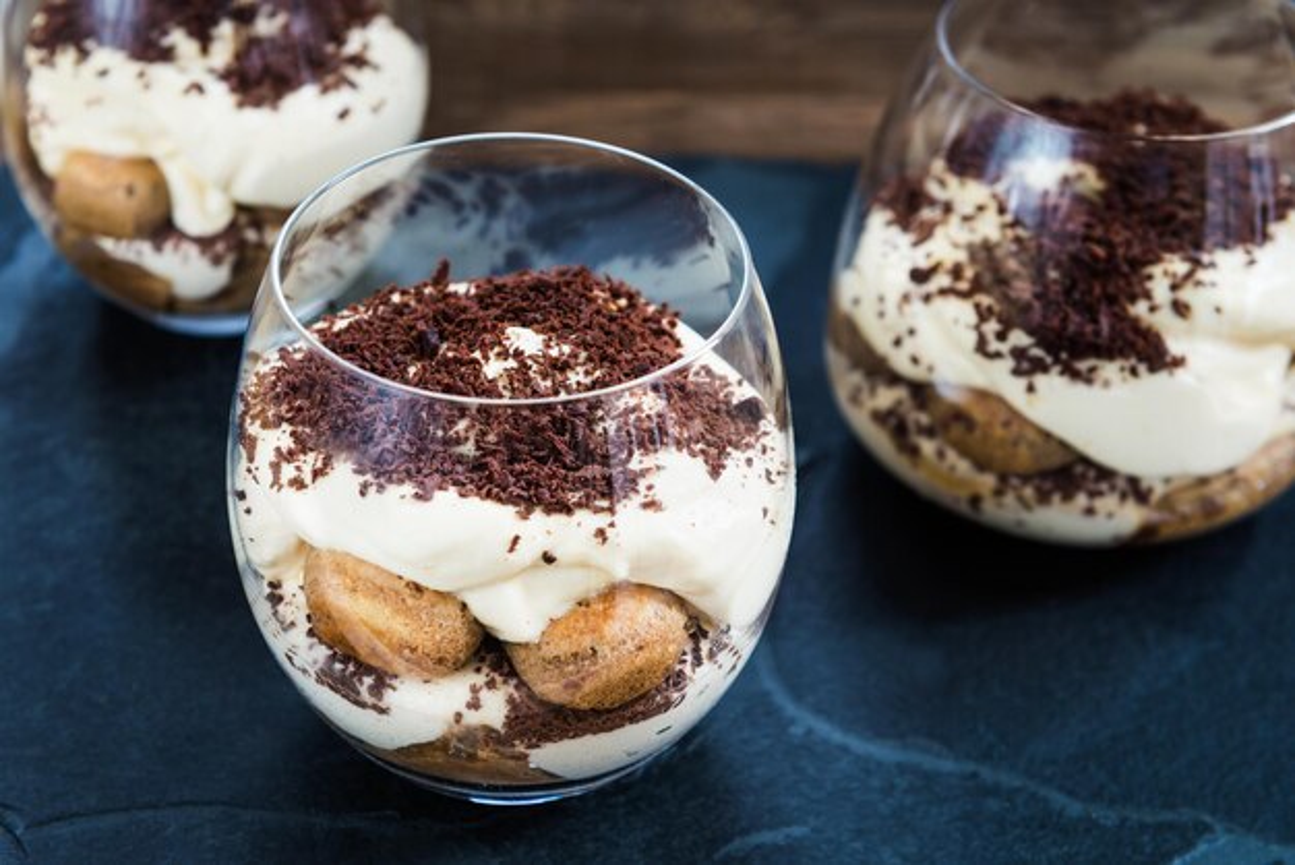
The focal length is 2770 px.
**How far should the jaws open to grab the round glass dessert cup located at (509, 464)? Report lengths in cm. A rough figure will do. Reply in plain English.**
Maybe 9 cm.

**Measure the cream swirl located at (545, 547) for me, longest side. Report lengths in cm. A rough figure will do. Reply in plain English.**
Estimated 8 cm.

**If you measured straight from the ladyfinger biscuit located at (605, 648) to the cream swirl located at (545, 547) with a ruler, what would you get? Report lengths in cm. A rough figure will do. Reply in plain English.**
The distance is about 2 cm.

